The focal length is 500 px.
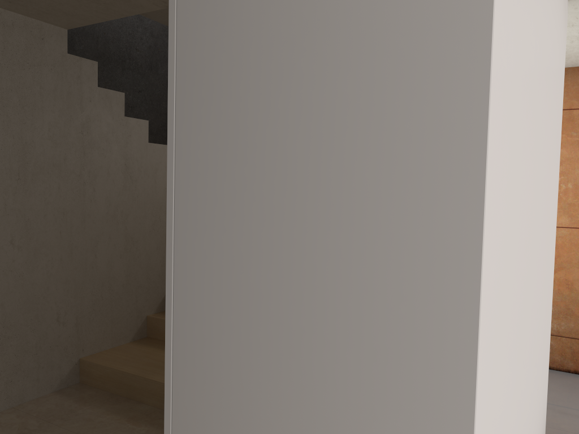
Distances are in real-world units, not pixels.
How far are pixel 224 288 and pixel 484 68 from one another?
0.57 meters

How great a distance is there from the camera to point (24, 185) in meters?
3.22

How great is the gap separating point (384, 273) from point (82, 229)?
327 centimetres

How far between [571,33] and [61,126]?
344 cm

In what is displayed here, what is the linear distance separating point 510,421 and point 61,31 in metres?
3.50

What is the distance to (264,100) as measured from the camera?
2.87 ft

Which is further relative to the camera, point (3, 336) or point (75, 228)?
point (75, 228)

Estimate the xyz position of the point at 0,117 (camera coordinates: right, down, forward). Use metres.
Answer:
(-1.77, -0.61, 3.07)

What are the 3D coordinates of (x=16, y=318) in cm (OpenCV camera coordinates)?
(-175, 65, 322)

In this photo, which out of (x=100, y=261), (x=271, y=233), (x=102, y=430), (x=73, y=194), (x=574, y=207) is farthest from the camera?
(x=574, y=207)

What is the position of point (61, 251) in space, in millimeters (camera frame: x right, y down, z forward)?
(-1581, 241, 3476)

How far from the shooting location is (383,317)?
0.78 meters

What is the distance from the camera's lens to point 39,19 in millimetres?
3234

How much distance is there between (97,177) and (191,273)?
9.91ft

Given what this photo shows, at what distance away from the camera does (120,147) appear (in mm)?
3871

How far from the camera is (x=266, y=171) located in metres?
0.88

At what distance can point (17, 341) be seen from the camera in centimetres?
323

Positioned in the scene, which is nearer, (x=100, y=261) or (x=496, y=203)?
(x=496, y=203)

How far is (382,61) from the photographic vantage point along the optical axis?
766mm

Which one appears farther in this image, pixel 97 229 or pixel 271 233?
pixel 97 229

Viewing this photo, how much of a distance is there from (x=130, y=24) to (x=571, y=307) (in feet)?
15.6

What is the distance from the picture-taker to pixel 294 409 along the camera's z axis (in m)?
0.87

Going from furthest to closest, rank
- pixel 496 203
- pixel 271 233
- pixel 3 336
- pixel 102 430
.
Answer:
1. pixel 3 336
2. pixel 102 430
3. pixel 271 233
4. pixel 496 203
